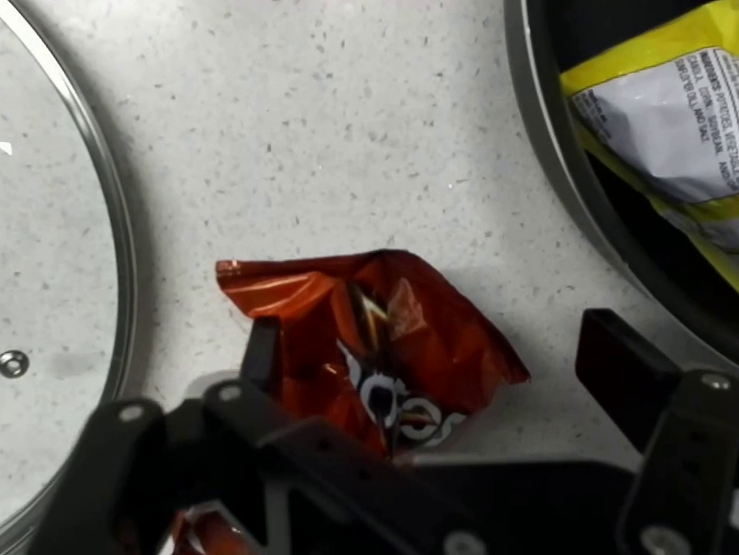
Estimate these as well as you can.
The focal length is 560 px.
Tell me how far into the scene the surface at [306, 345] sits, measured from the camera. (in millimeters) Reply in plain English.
That's 178mm.

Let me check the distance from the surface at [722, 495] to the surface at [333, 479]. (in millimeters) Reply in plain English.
It's about 53mm.

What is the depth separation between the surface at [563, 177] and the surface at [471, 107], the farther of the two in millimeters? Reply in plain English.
My estimate is 45mm.

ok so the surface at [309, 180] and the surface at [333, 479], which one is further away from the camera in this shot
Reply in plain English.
The surface at [309, 180].

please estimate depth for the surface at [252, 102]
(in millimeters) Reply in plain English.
Approximately 205mm.

